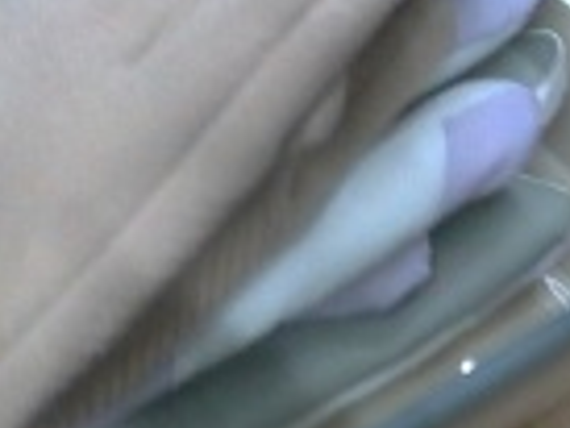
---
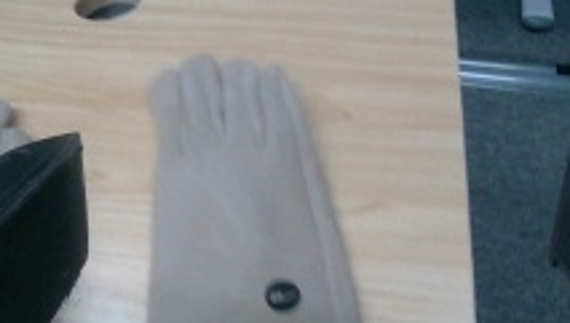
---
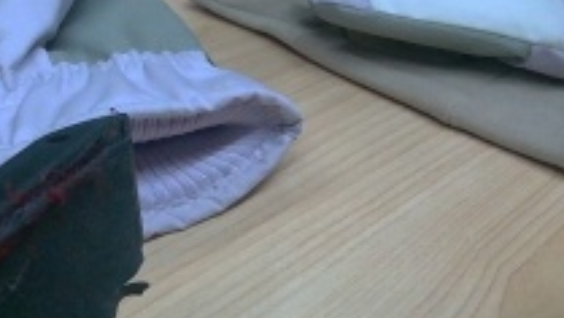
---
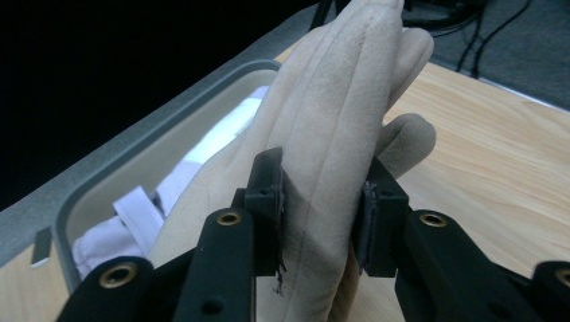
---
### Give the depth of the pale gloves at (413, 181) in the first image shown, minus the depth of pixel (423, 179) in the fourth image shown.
-10.4 cm

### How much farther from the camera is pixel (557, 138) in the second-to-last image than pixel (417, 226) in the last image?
16.4 cm

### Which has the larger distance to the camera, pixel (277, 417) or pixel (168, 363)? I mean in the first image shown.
pixel (277, 417)

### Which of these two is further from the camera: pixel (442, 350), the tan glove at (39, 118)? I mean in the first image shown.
pixel (442, 350)

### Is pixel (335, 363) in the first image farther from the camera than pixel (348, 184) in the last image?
yes

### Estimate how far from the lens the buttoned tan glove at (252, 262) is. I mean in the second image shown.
25.4 cm

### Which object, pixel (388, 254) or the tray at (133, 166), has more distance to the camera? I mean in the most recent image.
the tray at (133, 166)

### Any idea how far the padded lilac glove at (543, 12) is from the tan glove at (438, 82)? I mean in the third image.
5.6 cm

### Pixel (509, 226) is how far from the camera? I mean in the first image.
22.2 cm

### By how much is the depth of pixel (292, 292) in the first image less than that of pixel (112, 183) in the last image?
11.3 cm

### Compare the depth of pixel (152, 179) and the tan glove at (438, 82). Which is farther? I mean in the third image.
the tan glove at (438, 82)

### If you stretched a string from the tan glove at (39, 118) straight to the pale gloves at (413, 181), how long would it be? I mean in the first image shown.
7.9 cm

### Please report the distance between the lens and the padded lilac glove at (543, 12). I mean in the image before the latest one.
24.1 cm

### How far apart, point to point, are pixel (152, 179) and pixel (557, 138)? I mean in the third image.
16.0 cm

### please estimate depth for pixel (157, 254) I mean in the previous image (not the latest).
18.6 cm

